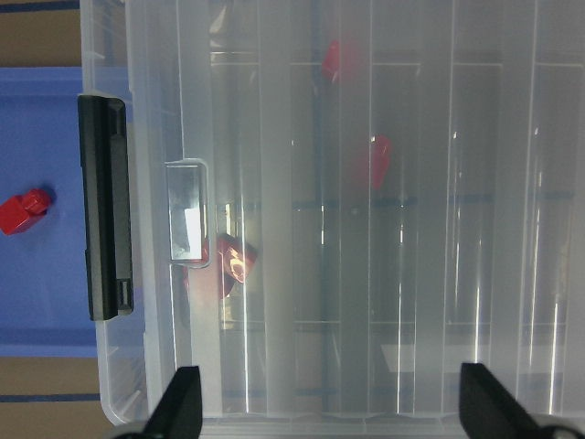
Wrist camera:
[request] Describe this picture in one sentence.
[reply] A clear ridged plastic box with a black latch has small shiny red objects showing through it, and another red object sits on a blue surface to its left.
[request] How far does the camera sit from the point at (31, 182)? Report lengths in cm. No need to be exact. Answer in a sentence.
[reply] I'd say 50 centimeters.
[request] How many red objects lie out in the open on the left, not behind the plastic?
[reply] One
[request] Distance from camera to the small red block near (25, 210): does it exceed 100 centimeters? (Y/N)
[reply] N
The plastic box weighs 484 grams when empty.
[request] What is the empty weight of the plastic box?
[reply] 484 grams
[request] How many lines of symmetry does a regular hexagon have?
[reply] A regular hexagon has six lines of symmetry.
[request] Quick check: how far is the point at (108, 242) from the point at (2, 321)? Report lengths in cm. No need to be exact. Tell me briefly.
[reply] Approximately 30 centimeters.
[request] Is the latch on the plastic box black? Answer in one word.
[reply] Yes
